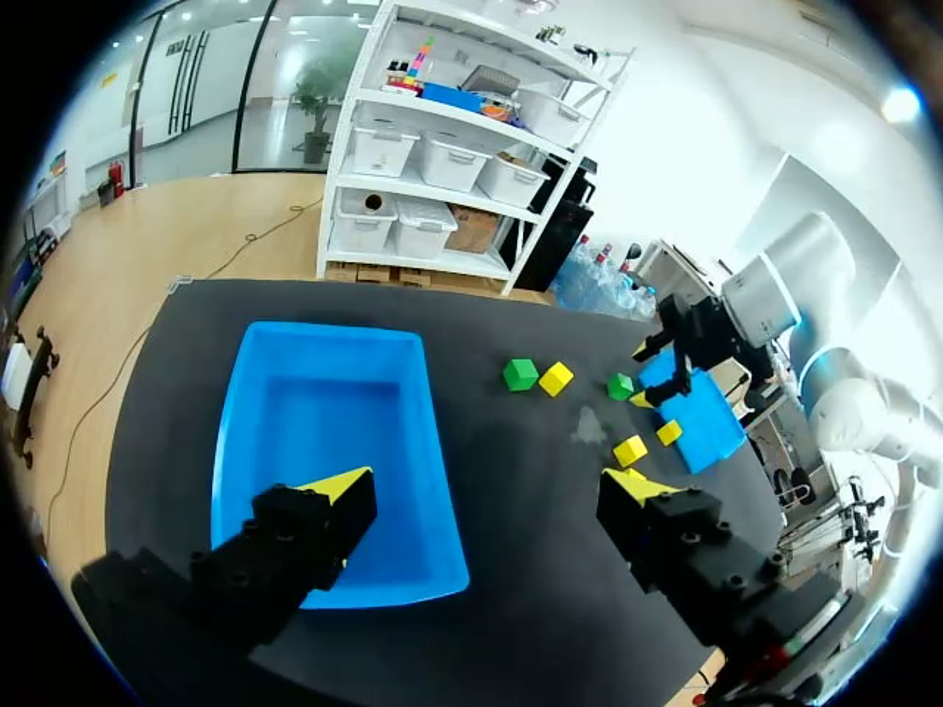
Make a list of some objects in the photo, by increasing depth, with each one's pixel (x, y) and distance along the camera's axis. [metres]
1. blue plastic tray: [304, 402]; 0.267 m
2. yellow cube: [631, 449]; 0.366 m
3. green cube: [519, 374]; 0.381 m
4. blue plastic tray: [703, 455]; 0.403 m
5. yellow cube: [557, 376]; 0.407 m
6. yellow cube: [671, 430]; 0.432 m
7. green cube: [621, 386]; 0.453 m
8. white plastic storage box: [380, 146]; 1.045 m
9. white plastic storage box: [547, 117]; 1.102 m
10. white metal shelf: [522, 136]; 1.169 m
11. white plastic storage box: [450, 162]; 1.187 m
12. white metal shelf: [410, 183]; 1.194 m
13. white plastic storage box: [357, 229]; 1.299 m
14. white plastic storage box: [503, 180]; 1.336 m
15. white plastic storage box: [423, 229]; 1.419 m
16. white metal shelf: [486, 264]; 1.781 m
17. plastic water bottle: [579, 254]; 1.917 m

